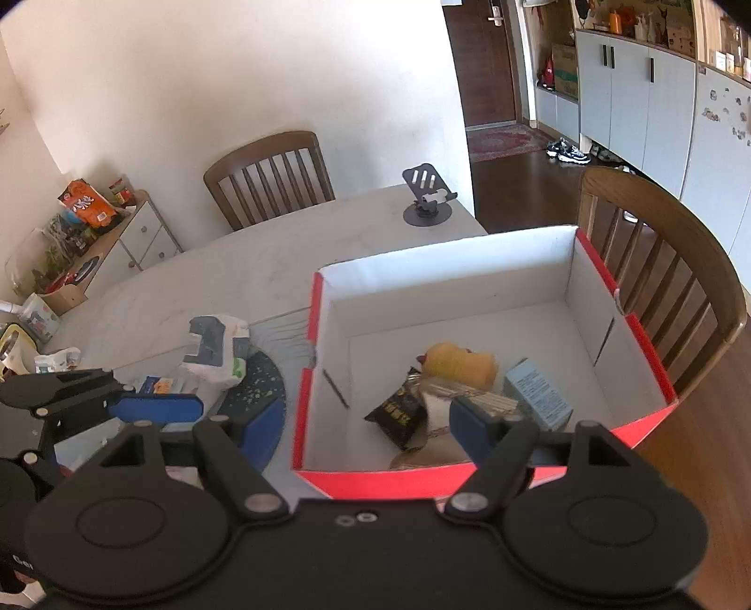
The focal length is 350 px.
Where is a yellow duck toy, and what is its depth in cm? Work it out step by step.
Location: (463, 364)
Edge pixels: (424, 356), (497, 373)
Size in pixels = √((497 - 424)² + (373 - 356)²) = 75 px
Real size ≈ 7.3 cm
Distance = focal length × real size / size in pixels = 350 × 7.3 / 75 = 34.1 cm
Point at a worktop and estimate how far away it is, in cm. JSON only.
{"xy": [263, 276], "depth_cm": 56.6}
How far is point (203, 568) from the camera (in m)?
0.037
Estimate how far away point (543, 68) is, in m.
1.975
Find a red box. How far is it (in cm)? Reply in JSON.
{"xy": [624, 323], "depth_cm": 23.4}
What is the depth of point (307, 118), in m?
1.100
